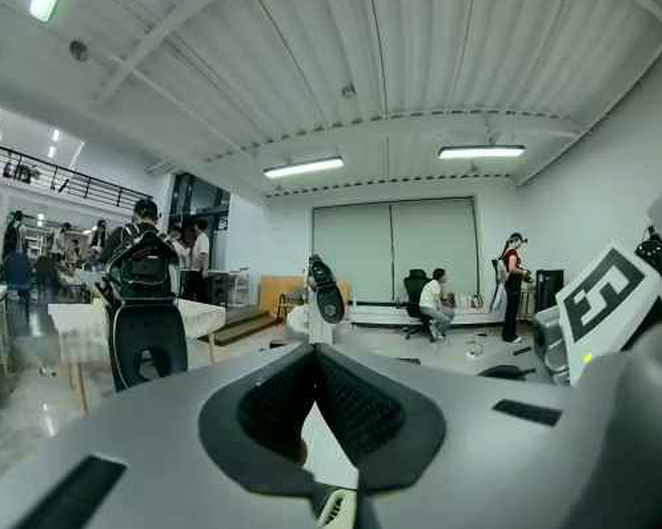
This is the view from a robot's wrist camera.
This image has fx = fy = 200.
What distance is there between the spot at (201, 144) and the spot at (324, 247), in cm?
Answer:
334.0 cm.
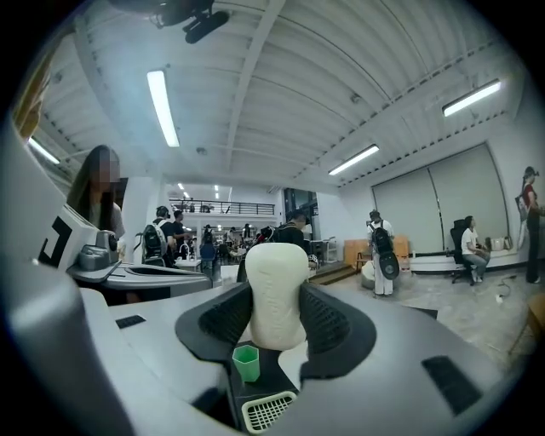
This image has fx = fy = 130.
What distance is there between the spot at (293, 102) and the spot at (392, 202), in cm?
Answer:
384.9 cm.
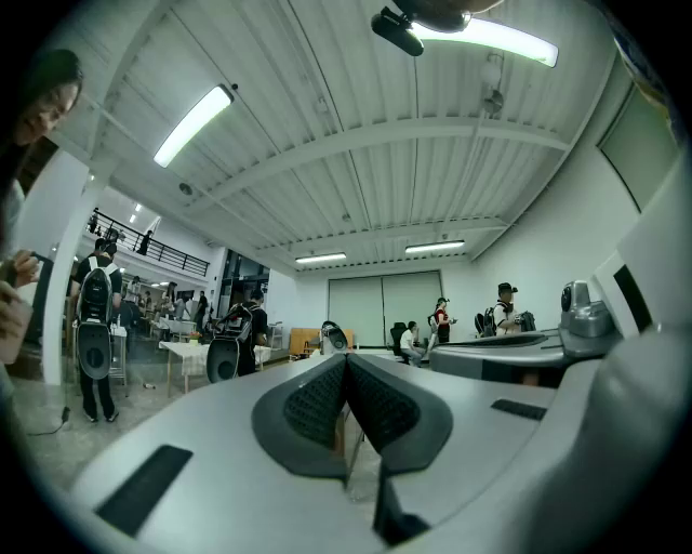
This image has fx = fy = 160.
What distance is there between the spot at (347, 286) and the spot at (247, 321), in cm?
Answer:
422.3 cm.
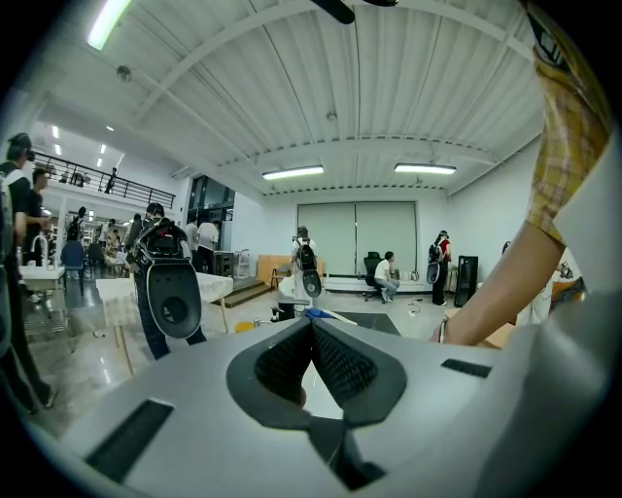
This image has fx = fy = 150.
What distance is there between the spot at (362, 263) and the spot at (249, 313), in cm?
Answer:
335.2 cm.
